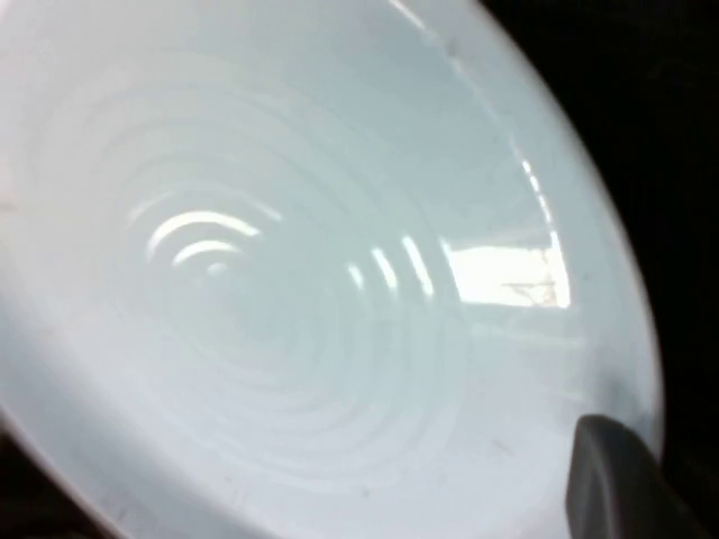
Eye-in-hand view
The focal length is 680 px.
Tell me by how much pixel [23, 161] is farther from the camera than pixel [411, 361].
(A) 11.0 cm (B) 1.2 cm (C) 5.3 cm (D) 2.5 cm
D

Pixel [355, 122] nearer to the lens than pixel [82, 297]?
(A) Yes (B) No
A

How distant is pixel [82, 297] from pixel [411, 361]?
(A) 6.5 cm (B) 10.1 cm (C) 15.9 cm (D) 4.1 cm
B

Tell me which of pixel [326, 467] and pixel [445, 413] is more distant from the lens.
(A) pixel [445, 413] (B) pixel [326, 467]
B

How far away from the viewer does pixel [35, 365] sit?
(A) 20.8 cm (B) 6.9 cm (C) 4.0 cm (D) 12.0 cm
A

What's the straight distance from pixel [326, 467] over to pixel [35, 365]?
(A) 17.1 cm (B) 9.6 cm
B

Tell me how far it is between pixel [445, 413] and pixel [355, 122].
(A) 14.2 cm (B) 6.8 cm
B

